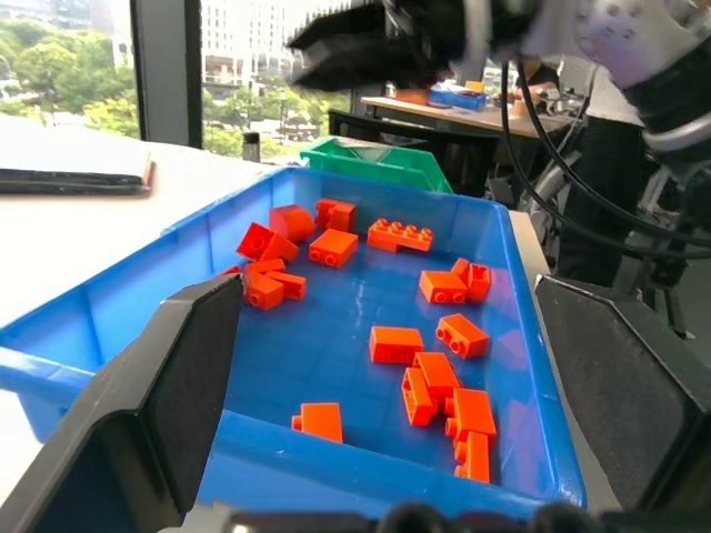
What distance is the green bin near (379, 164) from the camera at in centimeters? Digits only.
47.2

Range to the point at (31, 195) in centimeters? Digits only.
49.5

Which is closer to where the photo was taken from, the point at (459, 318) or the point at (397, 204)?
point at (459, 318)

